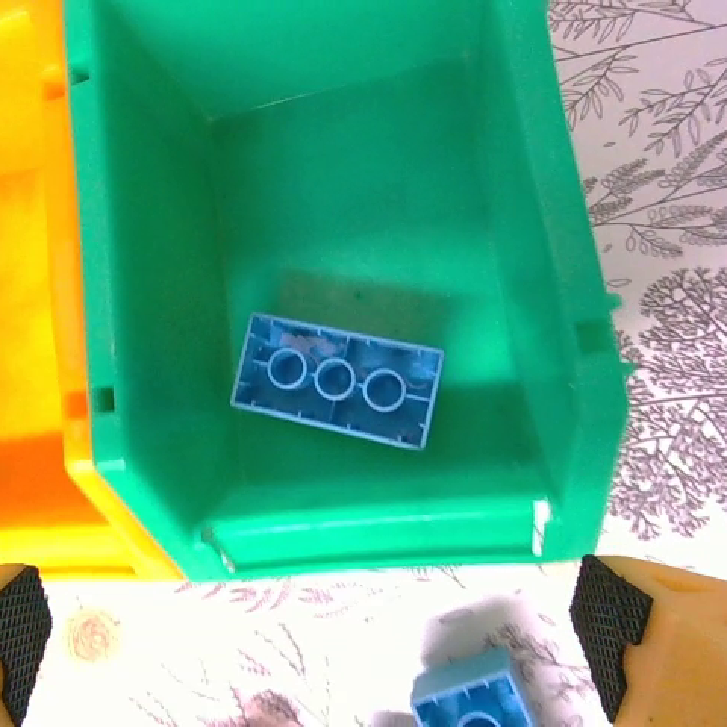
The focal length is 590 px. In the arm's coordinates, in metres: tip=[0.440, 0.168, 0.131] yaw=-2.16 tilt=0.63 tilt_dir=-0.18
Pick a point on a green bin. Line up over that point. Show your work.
Green bin: at (147, 226)
Going straight down, the gripper lands at: (381, 524)
Gap right in the image ≈ -0.061 m
Gap up in the image ≈ 0.086 m
Image right, in the arm's axes = (cos(yaw), sin(yaw)) = (cos(-2.16), sin(-2.16)) = (-0.556, -0.831)
Image up, in the arm's axes = (-sin(yaw), cos(yaw)) = (0.831, -0.556)
Move = gap right * image right + gap up * image up = -0.061 * (-0.556, -0.831) + 0.086 * (0.831, -0.556) = (0.105, 0.003) m
New position = tip + move = (0.440, 0.168) + (0.105, 0.003) = (0.545, 0.171) m
Distance to move = sqrt(0.105^2 + 0.003^2) = 0.105 m
Lined up to begin with (within 0.02 m)? 0.105 >= 0.02, so no
